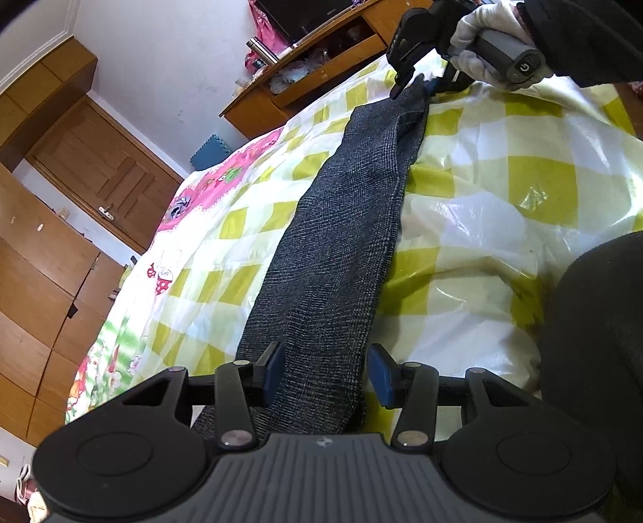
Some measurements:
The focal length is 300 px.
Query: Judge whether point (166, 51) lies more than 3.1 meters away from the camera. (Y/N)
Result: N
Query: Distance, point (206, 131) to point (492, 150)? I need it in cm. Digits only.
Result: 242.6
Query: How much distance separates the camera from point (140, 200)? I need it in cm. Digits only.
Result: 231.3
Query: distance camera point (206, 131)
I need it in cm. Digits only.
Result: 208.7
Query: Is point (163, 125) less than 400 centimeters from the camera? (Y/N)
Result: Y
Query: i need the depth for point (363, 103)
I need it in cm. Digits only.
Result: 48.2
